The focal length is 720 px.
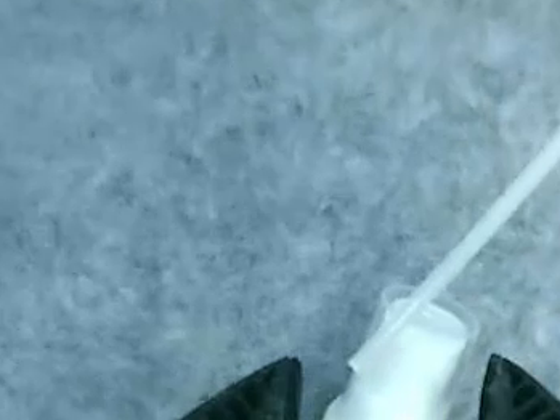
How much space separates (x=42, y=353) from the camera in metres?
0.141

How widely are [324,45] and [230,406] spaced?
59mm

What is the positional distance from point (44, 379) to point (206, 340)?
0.033m

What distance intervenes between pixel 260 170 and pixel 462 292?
0.136ft

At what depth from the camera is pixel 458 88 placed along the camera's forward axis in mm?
116

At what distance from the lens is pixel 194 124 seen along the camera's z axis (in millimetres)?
125

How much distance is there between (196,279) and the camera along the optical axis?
132 mm

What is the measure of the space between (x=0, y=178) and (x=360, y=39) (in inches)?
2.65

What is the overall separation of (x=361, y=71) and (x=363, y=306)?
4.1 centimetres

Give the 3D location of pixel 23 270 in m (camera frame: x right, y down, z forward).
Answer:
(-0.046, 0.011, 0.137)

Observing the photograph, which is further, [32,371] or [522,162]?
[32,371]

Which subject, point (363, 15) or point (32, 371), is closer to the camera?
point (363, 15)

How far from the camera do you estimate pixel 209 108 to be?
124 millimetres

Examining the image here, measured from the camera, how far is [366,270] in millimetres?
126

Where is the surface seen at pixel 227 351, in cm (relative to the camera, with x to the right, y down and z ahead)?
(-1.0, 2.6, 13.5)

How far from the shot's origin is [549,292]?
0.122 metres

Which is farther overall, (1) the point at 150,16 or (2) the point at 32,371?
(2) the point at 32,371

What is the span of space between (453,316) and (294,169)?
3.7 centimetres

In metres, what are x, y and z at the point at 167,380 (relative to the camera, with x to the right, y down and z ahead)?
(-0.021, 0.032, 0.139)

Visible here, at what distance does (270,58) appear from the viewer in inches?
4.72

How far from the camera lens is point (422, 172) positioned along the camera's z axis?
0.395ft
